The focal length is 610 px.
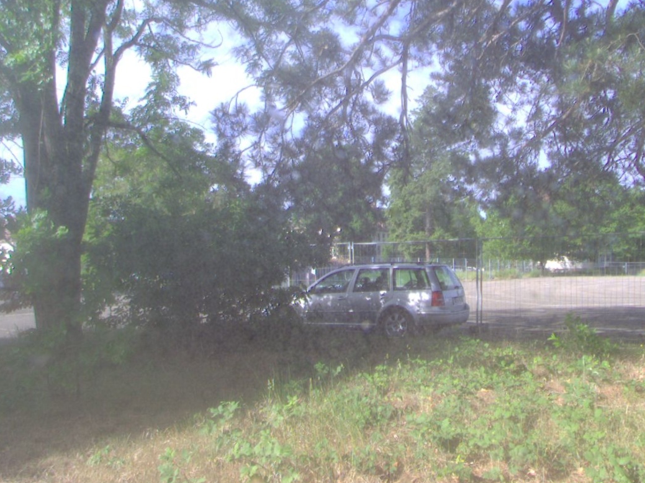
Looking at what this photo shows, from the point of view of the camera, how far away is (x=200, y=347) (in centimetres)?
914

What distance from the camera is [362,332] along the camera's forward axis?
1057cm

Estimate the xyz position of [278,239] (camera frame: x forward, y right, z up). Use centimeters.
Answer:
(1002, -71, 4)

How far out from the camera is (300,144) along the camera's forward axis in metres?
8.55

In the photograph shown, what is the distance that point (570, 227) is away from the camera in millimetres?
11630

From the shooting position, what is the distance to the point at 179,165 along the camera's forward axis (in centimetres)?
1068

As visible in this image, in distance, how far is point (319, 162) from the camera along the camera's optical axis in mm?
8486

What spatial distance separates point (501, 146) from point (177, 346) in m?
7.93

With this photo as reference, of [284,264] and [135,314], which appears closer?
[284,264]

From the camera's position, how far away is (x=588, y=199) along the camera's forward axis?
12350 millimetres

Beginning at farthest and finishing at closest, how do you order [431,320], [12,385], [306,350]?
[431,320], [306,350], [12,385]

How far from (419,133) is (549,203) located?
292 centimetres

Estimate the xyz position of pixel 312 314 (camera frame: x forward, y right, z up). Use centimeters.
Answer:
(1015, -15, -118)

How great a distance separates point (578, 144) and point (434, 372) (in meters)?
7.34

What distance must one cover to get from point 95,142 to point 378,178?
448 centimetres

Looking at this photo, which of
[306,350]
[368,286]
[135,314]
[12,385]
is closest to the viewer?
[12,385]

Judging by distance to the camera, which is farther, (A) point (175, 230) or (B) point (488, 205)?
(B) point (488, 205)

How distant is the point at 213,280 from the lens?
828cm

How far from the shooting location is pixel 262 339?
31.3 ft

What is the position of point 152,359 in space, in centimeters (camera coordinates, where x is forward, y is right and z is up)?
(918, -254, -170)

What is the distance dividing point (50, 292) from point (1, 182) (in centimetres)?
106

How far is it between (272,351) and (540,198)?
6.07 meters

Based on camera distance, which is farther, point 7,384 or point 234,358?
point 234,358
